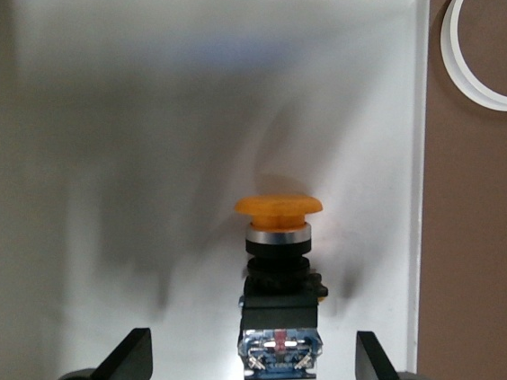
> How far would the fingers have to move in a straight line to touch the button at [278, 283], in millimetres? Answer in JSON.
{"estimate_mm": 34}
